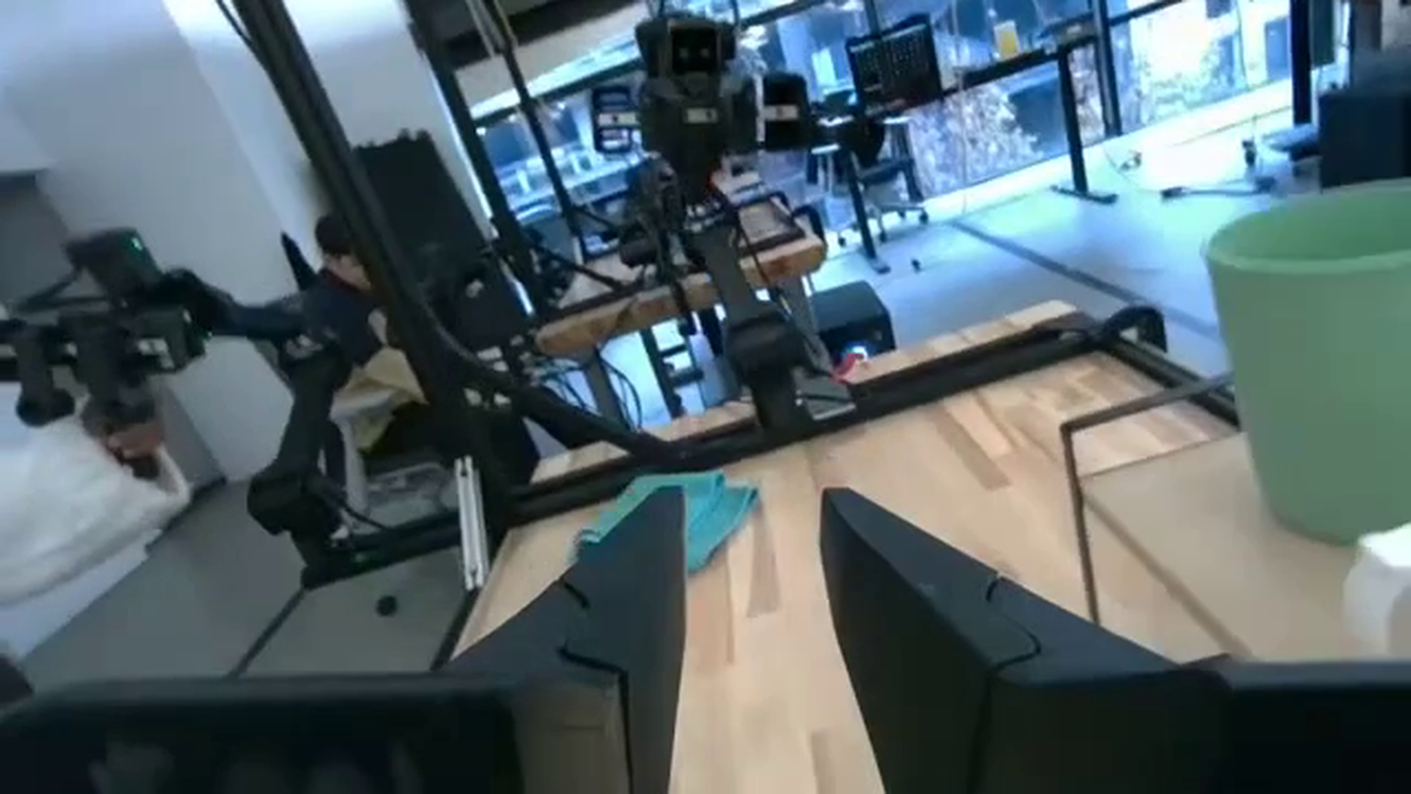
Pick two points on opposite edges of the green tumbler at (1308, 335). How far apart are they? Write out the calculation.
True span ≈ 13.7 cm
Edges: (1308, 197), (1308, 534)
Span in the image = 534 − 197 = 337 px
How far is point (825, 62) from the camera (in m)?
4.438
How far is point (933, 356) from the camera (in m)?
0.928
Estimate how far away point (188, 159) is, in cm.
410.9
